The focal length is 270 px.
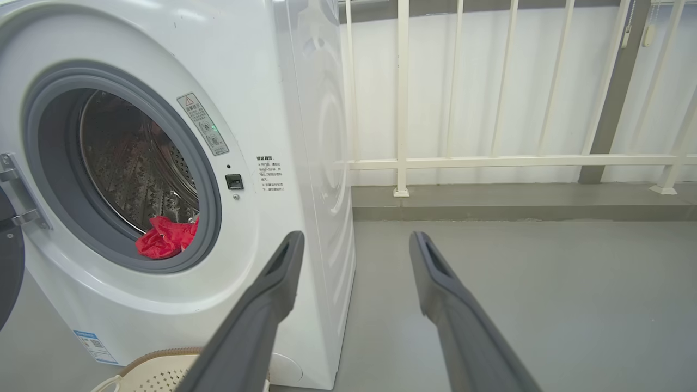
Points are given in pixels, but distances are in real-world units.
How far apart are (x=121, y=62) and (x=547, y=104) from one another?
1309 mm

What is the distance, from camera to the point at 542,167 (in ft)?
3.78

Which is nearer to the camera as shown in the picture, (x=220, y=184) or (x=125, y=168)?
(x=220, y=184)

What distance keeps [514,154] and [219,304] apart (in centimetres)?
121.4

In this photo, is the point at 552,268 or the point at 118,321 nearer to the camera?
the point at 118,321

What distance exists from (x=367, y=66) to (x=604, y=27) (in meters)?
0.86

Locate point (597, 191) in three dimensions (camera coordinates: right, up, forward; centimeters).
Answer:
(103.8, 0.8, 106.1)

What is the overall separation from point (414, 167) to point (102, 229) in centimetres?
99.6

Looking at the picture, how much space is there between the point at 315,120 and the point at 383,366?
20.80 inches

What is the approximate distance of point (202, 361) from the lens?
56mm

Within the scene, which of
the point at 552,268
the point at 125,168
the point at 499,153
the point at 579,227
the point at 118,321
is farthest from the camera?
the point at 499,153

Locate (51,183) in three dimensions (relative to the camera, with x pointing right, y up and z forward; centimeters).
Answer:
(-48.8, 1.7, 41.9)

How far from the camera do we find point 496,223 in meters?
1.03

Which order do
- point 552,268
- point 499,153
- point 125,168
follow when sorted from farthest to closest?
point 499,153 > point 552,268 > point 125,168

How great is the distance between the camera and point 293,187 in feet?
1.11

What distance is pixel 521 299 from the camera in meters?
0.69

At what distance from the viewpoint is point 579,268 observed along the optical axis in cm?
76.9

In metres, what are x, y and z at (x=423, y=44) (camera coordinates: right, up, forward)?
(0.295, 0.568, 1.004)

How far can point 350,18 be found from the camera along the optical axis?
98.3 cm

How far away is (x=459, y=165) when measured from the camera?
42.92 inches

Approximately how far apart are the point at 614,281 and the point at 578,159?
0.56 metres

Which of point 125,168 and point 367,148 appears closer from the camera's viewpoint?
point 125,168

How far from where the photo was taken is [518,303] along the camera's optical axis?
683mm
